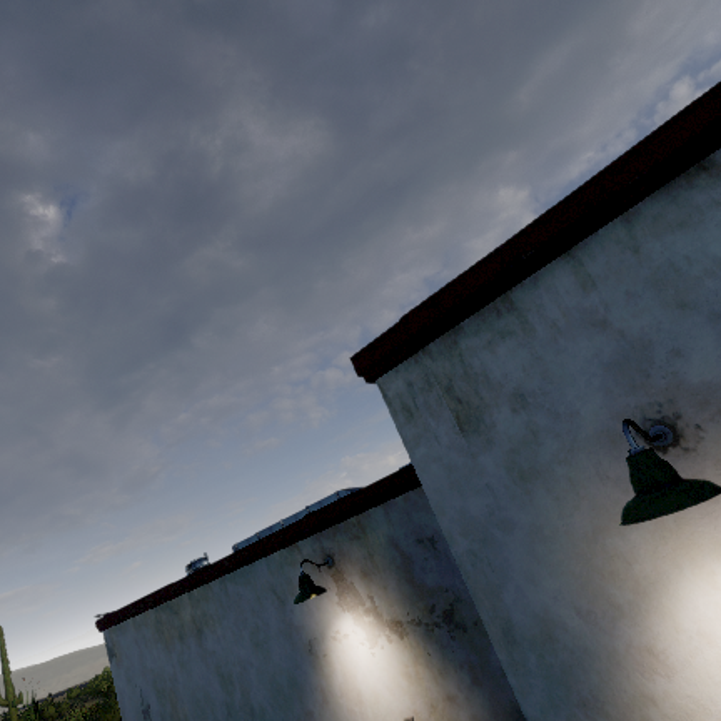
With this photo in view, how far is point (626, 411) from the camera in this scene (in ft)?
10.7

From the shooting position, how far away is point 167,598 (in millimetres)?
9536

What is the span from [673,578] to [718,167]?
2.20m

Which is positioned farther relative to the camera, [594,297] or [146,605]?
[146,605]

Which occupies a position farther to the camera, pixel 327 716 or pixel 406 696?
pixel 327 716

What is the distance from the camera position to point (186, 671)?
9272mm

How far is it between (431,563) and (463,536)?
7.48 feet

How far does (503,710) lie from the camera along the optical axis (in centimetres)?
547

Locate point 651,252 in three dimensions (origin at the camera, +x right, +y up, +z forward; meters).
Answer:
(1.59, 0.59, 3.17)

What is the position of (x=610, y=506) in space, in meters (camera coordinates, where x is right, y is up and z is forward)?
(1.45, -0.87, 3.31)

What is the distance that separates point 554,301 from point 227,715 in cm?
866

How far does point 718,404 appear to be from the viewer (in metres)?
2.99

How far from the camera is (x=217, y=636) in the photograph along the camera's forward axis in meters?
8.62

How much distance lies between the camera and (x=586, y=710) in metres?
3.40

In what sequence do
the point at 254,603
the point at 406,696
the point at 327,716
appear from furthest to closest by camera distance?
1. the point at 254,603
2. the point at 327,716
3. the point at 406,696

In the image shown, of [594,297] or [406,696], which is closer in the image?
[594,297]

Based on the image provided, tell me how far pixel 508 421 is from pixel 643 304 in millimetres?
1065

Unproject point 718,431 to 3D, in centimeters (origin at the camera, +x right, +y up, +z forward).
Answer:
(184, -38, 299)

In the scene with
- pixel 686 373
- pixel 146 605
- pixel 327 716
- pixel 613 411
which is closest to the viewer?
pixel 686 373

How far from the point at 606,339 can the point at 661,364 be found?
31cm

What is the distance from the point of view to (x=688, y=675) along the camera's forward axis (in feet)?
10.1

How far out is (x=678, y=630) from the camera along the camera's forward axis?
3.10 meters

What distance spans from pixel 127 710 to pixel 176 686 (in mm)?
2468
